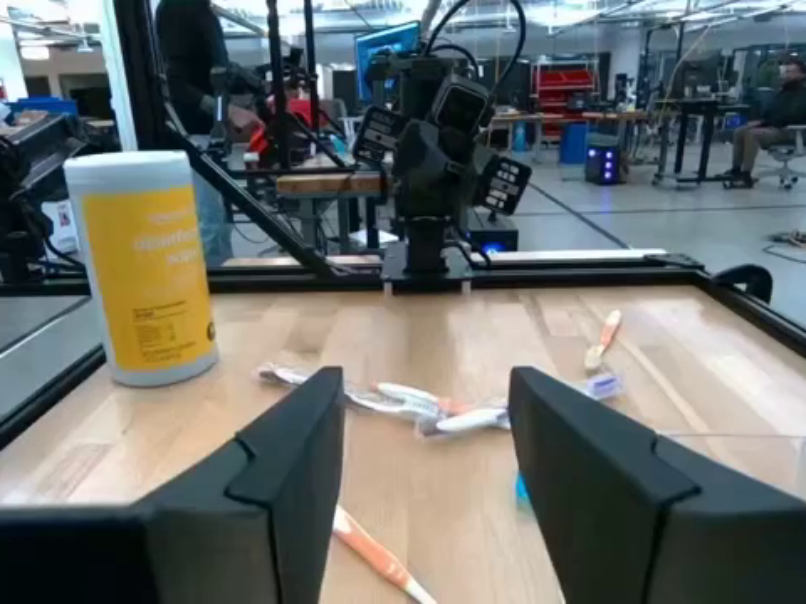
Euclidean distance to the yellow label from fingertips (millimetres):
436
